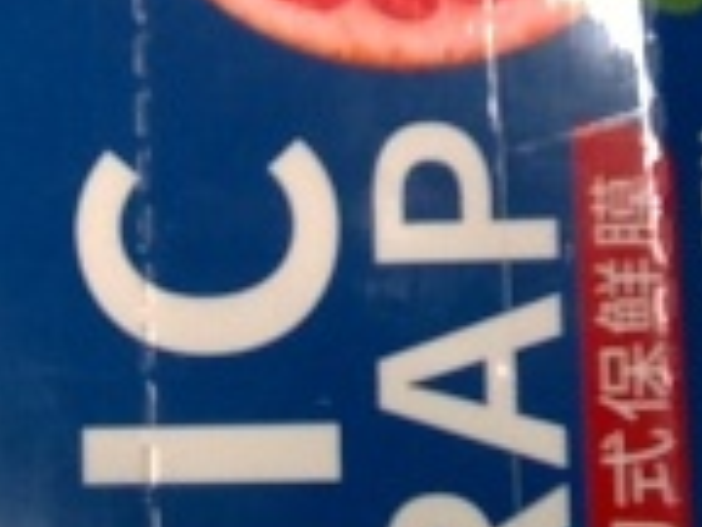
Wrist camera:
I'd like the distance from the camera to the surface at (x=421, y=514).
roughly 6.6 cm
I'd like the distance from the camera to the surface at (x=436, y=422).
roughly 6.7 cm
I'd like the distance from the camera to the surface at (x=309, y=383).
roughly 6.7 cm
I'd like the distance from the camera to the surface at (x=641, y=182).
roughly 7.0 cm
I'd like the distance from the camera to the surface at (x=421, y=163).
roughly 6.9 cm
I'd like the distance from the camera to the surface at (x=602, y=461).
roughly 6.7 cm
